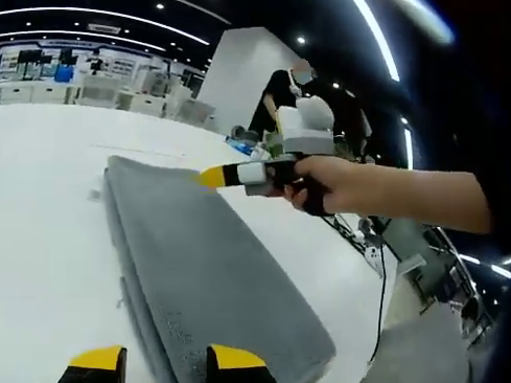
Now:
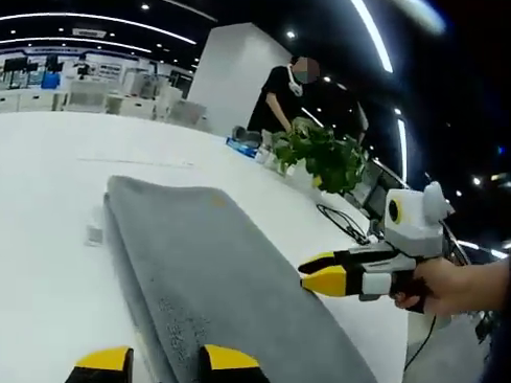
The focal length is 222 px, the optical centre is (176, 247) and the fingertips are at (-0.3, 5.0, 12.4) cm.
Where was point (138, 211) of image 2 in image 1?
[133, 186]
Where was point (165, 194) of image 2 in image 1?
[155, 171]
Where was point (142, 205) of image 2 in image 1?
[135, 177]
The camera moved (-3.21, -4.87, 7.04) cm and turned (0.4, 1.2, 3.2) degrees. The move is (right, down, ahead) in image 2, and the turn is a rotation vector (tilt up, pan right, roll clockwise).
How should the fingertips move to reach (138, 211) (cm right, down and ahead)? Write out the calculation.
Match in image 1: (133, 186)
Lens distortion: too large to triangulate
Depth by eye ≈ 21.9 cm
Right of the camera = (x - centre x) × depth / focal length = (138 - 176) × 21.9 / 222 = -3.7 cm
Down from the camera = (y - centre y) × depth / focal length = (211 - 247) × 21.9 / 222 = -3.6 cm
From the fingertips = (right, down, depth) - fingertips = (-3.7, -3.6, 21.9) - (-0.3, 5.0, 12.4) = (-3.4, -8.6, 9.5) cm
If I closed now, would that point be between the fingertips? no
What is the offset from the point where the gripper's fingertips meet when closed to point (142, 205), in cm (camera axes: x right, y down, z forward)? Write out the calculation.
Match in image 1: (135, 177)
Lens distortion: too large to triangulate
Depth by eye ≈ 22.9 cm
Right of the camera = (x - centre x) × depth / focal length = (142 - 176) × 22.9 / 222 = -3.5 cm
Down from the camera = (y - centre y) × depth / focal length = (205 - 247) × 22.9 / 222 = -4.3 cm
From the fingertips = (right, down, depth) - fingertips = (-3.5, -4.3, 22.9) - (-0.3, 5.0, 12.4) = (-3.2, -9.3, 10.5) cm
If I closed now, would that point be between the fingertips? no
